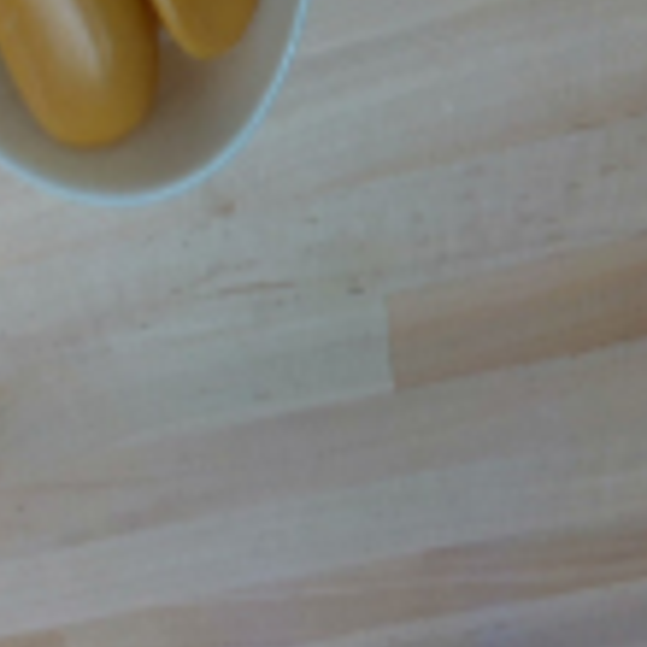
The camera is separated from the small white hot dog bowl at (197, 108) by 19.6 cm.
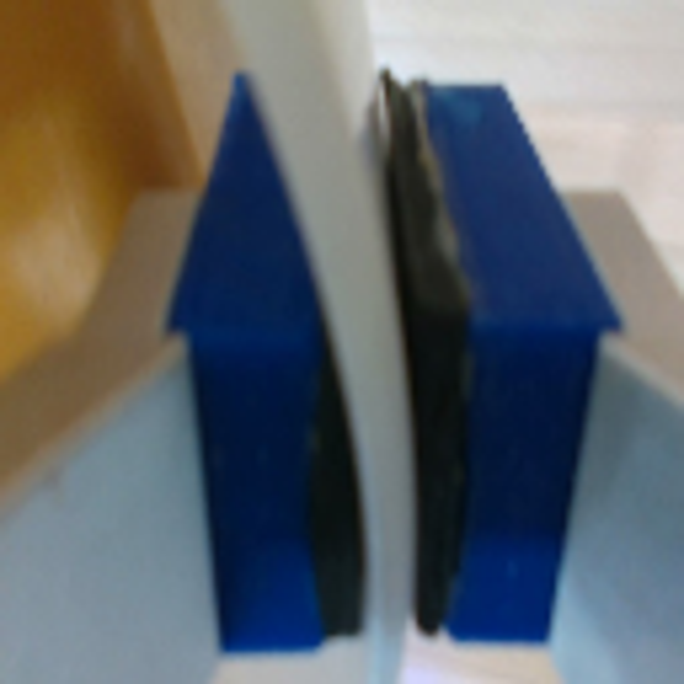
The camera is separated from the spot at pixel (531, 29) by 24.4 cm.
